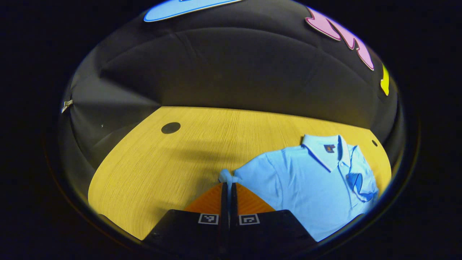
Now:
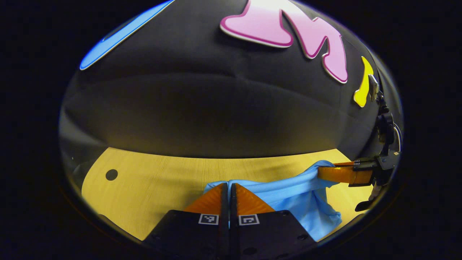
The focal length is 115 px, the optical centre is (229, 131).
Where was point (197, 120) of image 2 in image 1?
[289, 72]
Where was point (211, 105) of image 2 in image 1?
[301, 63]
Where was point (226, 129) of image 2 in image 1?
[307, 84]
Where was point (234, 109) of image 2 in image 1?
[315, 69]
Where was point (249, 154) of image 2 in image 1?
[314, 113]
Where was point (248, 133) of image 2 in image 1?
[319, 90]
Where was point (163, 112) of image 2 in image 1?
[263, 61]
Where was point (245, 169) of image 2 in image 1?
[312, 125]
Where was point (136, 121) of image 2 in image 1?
[228, 67]
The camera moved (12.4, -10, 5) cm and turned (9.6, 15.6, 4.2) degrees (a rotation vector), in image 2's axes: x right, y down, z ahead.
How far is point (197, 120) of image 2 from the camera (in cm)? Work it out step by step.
In image 1: (289, 72)
Lens distortion: too large to triangulate
Depth: about 21.0 cm
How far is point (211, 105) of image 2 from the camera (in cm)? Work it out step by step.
In image 1: (301, 63)
Lens distortion: too large to triangulate
Depth: about 19.1 cm
